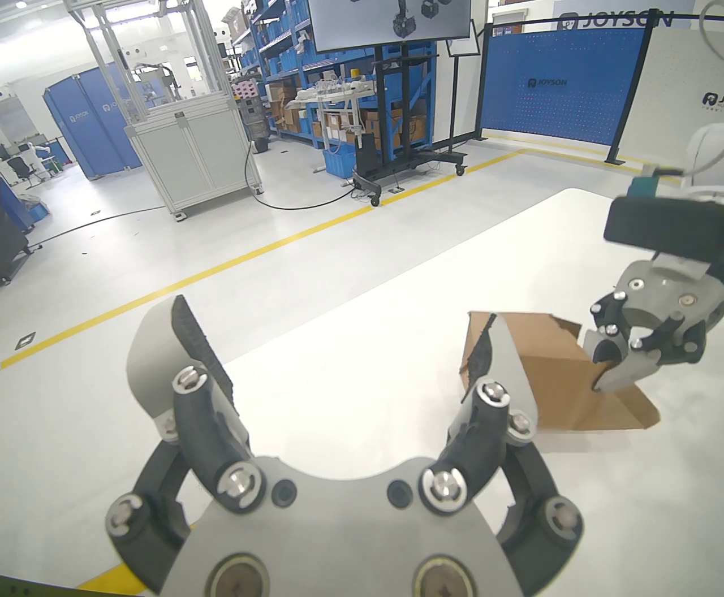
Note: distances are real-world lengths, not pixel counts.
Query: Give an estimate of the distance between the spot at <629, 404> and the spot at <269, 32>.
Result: 5.84 meters
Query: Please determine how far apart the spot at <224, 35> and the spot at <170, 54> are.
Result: 2.86 meters
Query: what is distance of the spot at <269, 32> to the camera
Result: 3.92 meters
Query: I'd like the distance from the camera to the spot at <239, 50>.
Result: 5.30 meters
